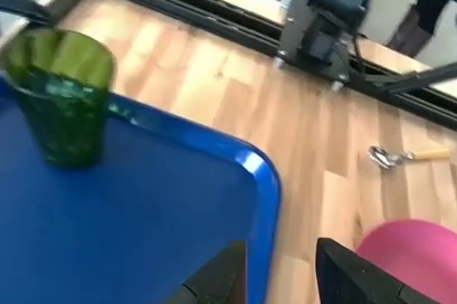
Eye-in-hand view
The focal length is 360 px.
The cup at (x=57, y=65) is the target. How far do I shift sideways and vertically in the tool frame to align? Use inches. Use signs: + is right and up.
-7.6, 2.1
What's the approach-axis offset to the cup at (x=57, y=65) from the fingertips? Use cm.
26.0
